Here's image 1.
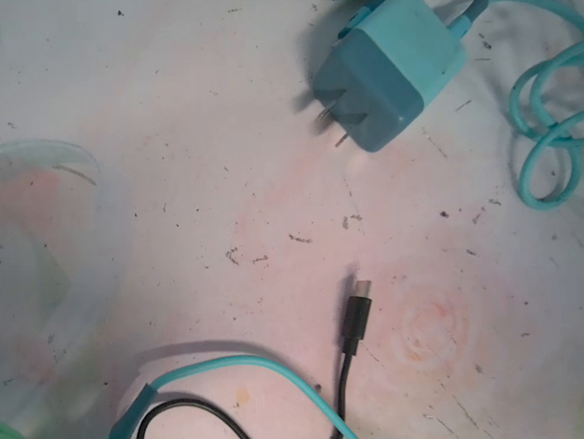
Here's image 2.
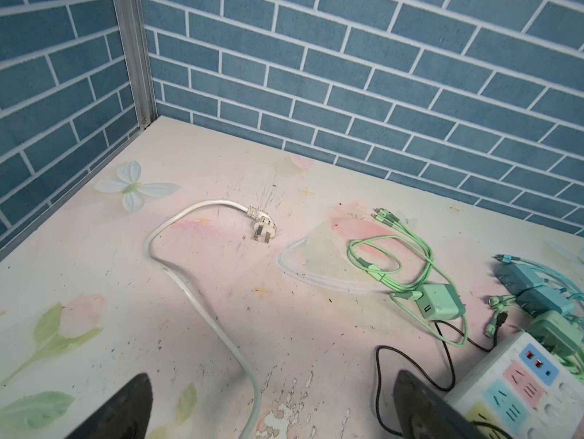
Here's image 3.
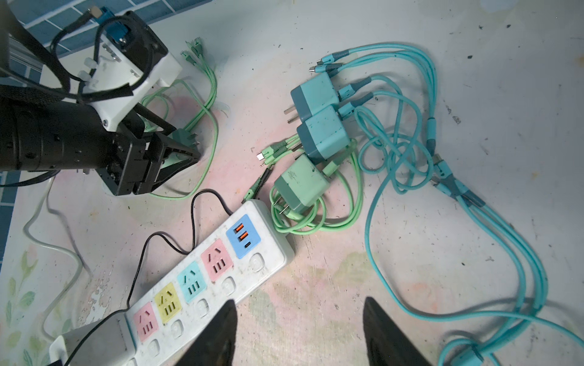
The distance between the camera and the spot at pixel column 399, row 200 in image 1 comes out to 20.1 centimetres.
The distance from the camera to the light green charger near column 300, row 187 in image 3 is 20.7 centimetres.
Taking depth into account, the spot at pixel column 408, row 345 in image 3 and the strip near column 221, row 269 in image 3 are 20.5 centimetres apart.
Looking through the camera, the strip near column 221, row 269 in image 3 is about 22.9 centimetres away.
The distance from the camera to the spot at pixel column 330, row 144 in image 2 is 57.3 centimetres.
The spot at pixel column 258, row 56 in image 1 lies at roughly 19.5 centimetres from the camera.
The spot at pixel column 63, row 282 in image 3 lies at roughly 36.5 centimetres from the camera.
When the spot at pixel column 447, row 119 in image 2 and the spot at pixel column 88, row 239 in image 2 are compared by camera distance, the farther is the spot at pixel column 447, row 119 in image 2.
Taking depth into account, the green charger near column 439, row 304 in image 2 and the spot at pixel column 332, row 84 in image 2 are 39.7 centimetres apart.
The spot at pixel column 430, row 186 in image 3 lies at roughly 20.1 centimetres from the camera.
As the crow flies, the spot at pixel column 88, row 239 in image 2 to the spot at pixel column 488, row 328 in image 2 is 54.2 centimetres.
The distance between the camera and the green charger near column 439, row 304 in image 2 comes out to 32.8 centimetres.
